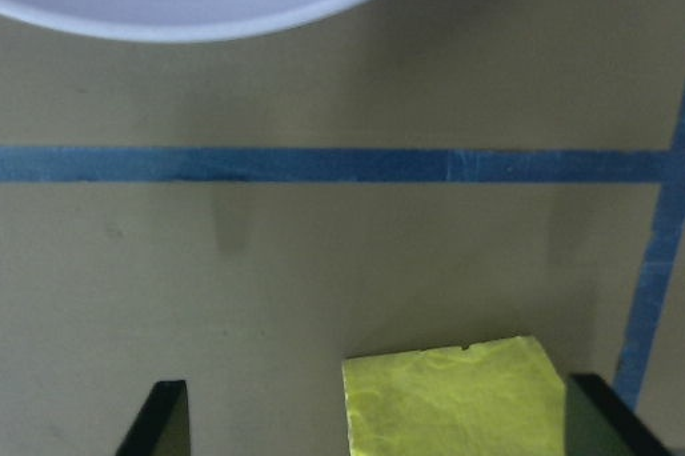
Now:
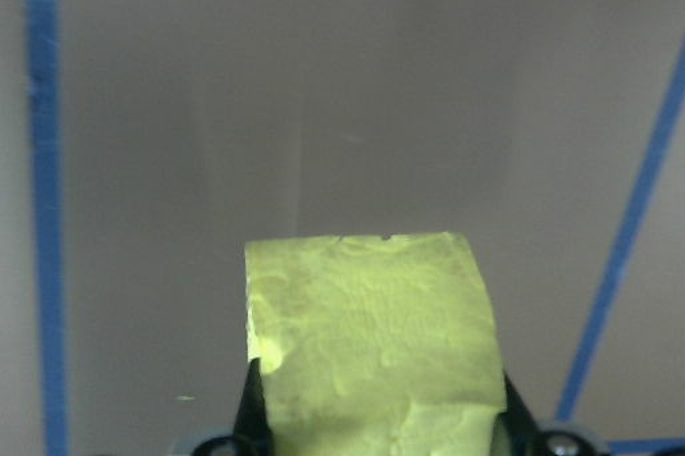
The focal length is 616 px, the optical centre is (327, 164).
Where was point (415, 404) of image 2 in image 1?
out of view
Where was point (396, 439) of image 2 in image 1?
out of view
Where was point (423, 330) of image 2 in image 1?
moved
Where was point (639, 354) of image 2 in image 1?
out of view
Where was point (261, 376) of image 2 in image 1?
on the gripper
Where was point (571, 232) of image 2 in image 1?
out of view
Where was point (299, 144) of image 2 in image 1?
out of view
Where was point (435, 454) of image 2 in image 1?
out of view
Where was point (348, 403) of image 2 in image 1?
out of view
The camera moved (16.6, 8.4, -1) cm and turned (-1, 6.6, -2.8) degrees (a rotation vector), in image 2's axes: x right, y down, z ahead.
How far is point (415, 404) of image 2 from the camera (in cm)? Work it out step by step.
Same point in image 1: out of view, so can't triangulate
Depth ≈ 12.6 cm
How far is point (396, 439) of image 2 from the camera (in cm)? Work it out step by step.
Same point in image 1: out of view, so can't triangulate
Depth ≈ 12.6 cm
